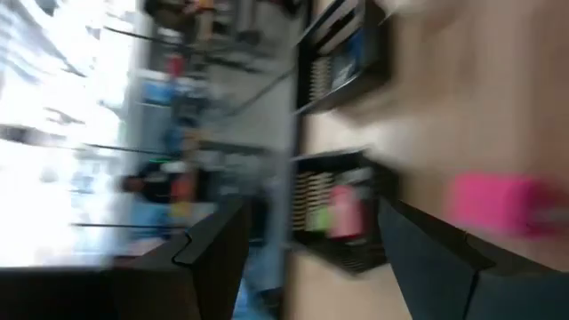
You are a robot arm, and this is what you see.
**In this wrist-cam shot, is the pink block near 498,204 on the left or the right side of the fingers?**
right

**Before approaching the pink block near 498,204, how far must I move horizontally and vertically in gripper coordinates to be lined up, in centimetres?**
10.8 centimetres right / 2.1 centimetres down.

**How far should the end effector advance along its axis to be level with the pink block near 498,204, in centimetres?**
4.5 centimetres forward.

